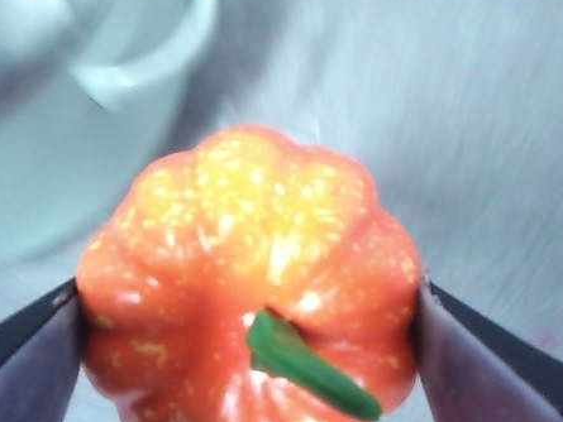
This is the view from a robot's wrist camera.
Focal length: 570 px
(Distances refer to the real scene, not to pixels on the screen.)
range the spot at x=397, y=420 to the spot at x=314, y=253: 20.5 centimetres
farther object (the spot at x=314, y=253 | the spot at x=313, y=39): the spot at x=313, y=39
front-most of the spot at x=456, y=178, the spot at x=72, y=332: the spot at x=72, y=332
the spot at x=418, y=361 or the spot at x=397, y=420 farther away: the spot at x=397, y=420
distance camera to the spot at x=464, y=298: 30.7 centimetres
